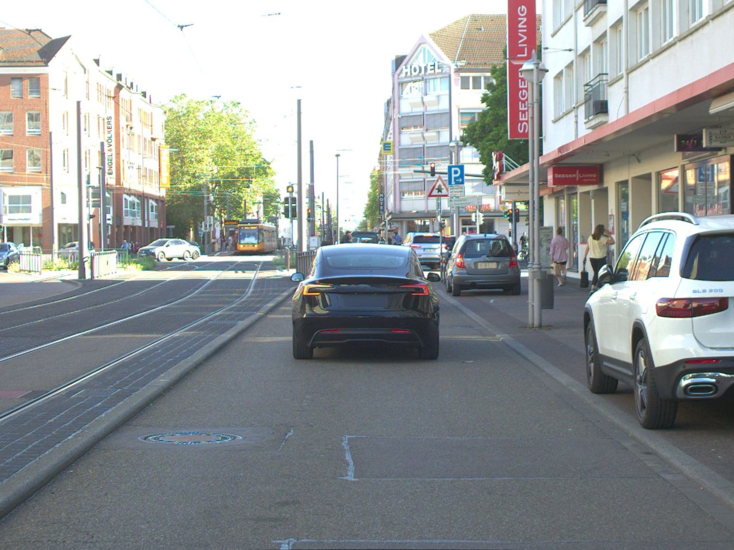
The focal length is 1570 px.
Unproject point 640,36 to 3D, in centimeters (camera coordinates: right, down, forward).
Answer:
(649, -561, 3724)

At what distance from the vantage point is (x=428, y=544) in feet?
25.9

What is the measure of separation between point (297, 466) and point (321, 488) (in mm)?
1115

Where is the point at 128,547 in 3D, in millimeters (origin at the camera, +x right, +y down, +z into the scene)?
(-1180, 1338, 7779)

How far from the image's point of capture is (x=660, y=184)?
37.2 meters

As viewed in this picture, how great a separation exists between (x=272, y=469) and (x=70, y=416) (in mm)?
2944

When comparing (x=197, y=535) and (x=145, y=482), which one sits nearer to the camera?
(x=197, y=535)

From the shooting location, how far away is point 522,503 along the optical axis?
359 inches

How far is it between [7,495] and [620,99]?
34.0 m

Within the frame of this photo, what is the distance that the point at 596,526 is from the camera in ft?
27.4

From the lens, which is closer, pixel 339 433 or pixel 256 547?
pixel 256 547

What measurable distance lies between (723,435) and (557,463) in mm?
1872

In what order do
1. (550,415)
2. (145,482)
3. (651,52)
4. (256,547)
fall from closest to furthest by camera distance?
(256,547)
(145,482)
(550,415)
(651,52)

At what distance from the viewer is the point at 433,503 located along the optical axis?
8.98m

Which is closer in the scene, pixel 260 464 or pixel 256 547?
pixel 256 547

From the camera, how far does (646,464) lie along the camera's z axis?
10618 millimetres

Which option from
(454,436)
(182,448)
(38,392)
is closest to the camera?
(182,448)

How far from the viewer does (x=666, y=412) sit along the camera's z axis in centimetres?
1204

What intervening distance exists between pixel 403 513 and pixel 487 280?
3162cm

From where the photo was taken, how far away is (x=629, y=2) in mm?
39222

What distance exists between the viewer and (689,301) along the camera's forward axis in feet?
38.3

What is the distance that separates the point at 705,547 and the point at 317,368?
1045 centimetres

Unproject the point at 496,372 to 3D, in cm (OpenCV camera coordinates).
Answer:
(146, 110, 1772)
